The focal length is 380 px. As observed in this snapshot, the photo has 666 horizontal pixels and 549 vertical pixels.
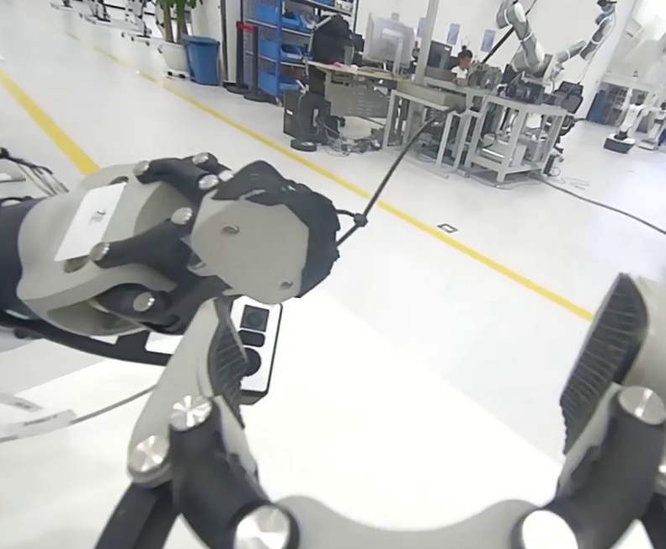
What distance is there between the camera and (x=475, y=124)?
146.79 inches

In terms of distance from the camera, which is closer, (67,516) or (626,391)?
(626,391)

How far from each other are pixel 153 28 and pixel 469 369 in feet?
22.245

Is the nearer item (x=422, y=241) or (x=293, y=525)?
(x=293, y=525)

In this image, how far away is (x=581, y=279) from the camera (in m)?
2.167

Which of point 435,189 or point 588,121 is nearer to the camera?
point 435,189

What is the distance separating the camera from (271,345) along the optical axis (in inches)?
10.20

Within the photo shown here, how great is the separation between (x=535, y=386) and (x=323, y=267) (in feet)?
5.140

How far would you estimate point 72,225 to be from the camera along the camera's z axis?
179 mm

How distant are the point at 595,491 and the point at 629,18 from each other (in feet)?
22.203

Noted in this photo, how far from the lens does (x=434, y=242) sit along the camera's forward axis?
7.905 feet

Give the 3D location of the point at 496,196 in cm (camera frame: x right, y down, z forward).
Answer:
(155.5, -73.5, 329.9)

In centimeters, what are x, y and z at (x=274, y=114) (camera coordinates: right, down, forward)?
(-62.6, -188.8, 463.8)

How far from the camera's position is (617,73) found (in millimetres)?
4811

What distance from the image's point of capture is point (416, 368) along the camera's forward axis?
52.4cm

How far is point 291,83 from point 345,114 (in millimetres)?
1288

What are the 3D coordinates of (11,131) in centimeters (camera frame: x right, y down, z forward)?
(-204.5, -94.2, 297.4)

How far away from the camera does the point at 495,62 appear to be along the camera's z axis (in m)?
4.019

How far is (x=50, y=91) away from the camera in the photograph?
12.807ft

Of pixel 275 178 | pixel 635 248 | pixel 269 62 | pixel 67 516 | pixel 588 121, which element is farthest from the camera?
pixel 588 121

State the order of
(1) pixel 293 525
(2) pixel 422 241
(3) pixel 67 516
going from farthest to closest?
(2) pixel 422 241 → (3) pixel 67 516 → (1) pixel 293 525

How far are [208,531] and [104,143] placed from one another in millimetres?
3474

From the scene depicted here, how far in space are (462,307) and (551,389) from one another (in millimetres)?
581
